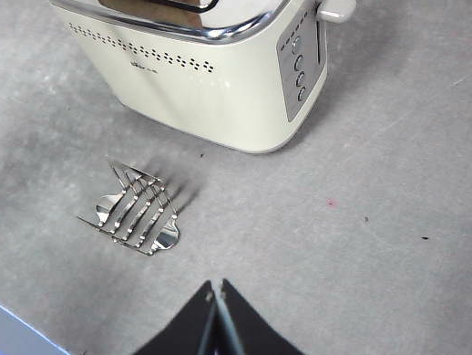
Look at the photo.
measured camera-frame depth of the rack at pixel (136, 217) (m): 0.462
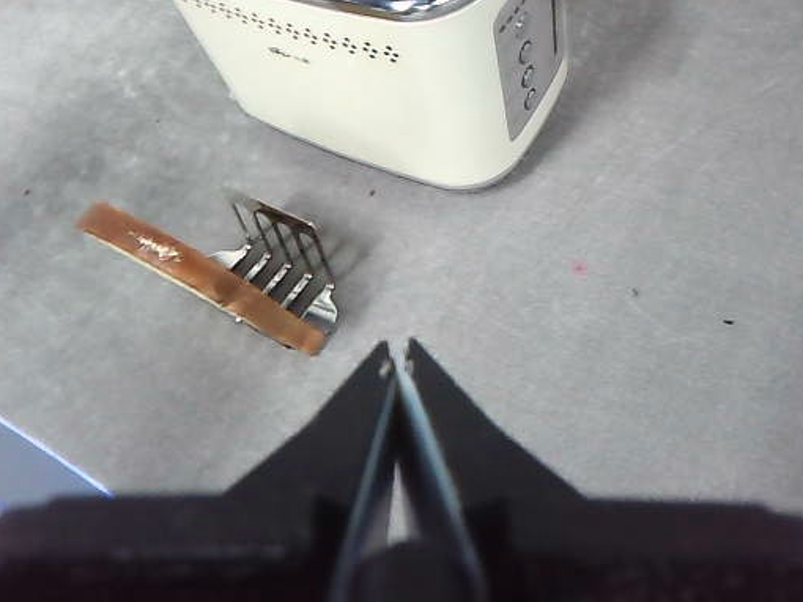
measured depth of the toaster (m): 0.354
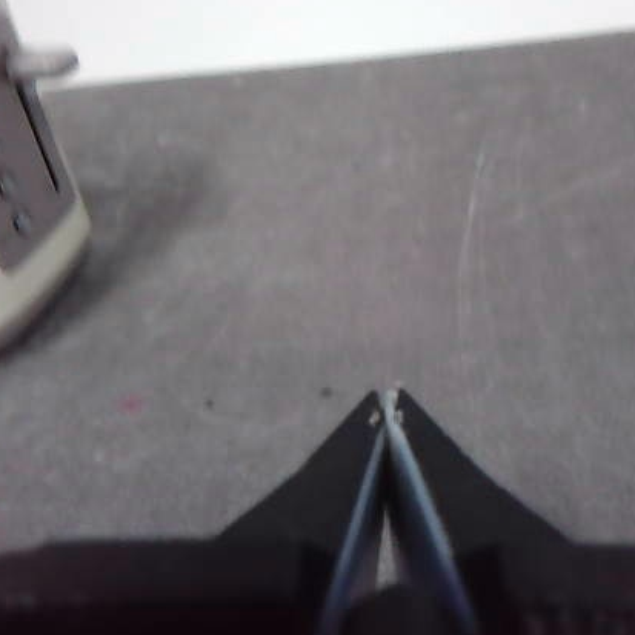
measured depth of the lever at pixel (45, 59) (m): 0.332
